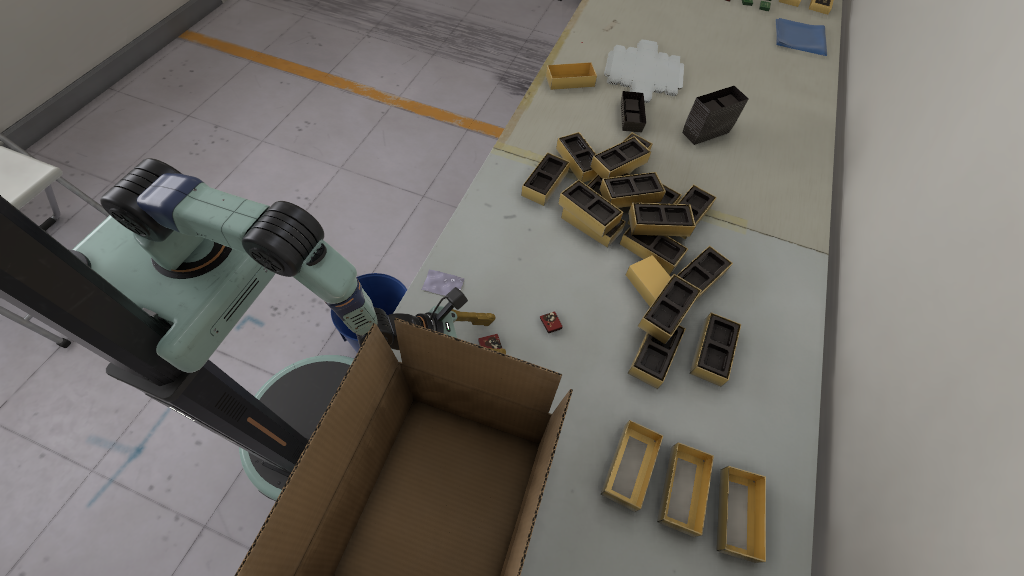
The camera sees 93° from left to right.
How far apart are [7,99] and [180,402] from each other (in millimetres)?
2198

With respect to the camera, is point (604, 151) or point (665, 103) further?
point (665, 103)

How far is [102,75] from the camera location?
228.5 cm

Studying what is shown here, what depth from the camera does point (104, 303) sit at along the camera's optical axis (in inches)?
23.07

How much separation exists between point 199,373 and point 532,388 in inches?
21.15

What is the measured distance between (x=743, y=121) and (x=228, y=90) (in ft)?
7.636

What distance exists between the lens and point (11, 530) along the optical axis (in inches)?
53.69

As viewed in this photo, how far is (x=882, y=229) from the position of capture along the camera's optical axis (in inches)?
37.37

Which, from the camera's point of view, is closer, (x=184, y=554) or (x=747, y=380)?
(x=747, y=380)

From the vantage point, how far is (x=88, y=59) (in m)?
2.220

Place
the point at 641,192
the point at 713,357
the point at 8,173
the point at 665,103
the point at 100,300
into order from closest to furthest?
1. the point at 100,300
2. the point at 713,357
3. the point at 641,192
4. the point at 665,103
5. the point at 8,173

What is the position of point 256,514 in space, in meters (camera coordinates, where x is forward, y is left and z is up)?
(1.415, 0.745, -0.661)

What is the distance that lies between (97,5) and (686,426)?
2.960m

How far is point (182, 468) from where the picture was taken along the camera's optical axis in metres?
1.470

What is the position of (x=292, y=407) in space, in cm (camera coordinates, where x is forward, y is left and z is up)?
(138.2, 62.5, -34.0)

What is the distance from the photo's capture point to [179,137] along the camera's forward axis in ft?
7.169

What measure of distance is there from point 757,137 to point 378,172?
1.511 metres

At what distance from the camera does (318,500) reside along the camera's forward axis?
22.62 inches

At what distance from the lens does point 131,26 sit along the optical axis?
92.31 inches

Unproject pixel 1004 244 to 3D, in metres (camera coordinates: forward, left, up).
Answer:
(0.645, -0.655, 0.058)

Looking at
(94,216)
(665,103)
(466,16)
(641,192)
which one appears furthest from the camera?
(466,16)

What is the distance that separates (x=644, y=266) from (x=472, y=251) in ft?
1.167
